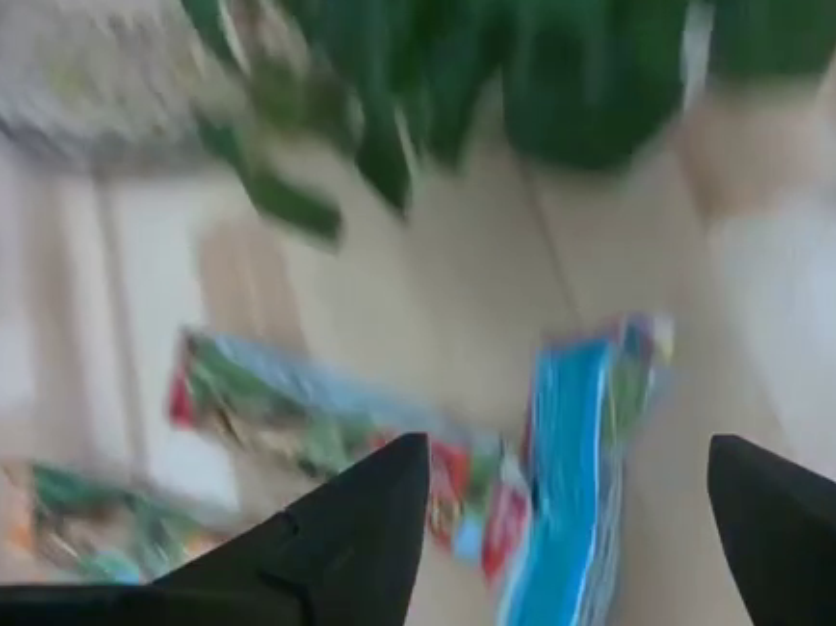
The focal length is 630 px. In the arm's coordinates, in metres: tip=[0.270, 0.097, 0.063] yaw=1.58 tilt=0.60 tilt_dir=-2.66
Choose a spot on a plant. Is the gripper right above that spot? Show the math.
Plant: pixel (578, 58)
Going straight down, the gripper lands at: (616, 456)
Error right in the image: about 0.008 m (measured in the arm's xy plane; from this camera angle, the point appears left of the landing spot)
Error up in the image: about 0.059 m
Image right, in the arm's axes = (cos(yaw), sin(yaw)) = (cos(1.58), sin(1.58)) = (-0.009, 1.000)
Image up, in the arm's axes = (-sin(yaw), cos(yaw)) = (-1.000, -0.009)
Move = error right * image right + error up * image up = 0.008 * (-0.009, 1.000) + 0.059 * (-1.000, -0.009) = (-0.059, 0.007) m
Goal = tip + move = (0.270, 0.097) + (-0.059, 0.007) = (0.211, 0.104) m
Length of the move = sqrt((-0.059)^2 + 0.007^2) = 0.059 m
Lined up (within 0.02 m)? 0.059 >= 0.02, so no
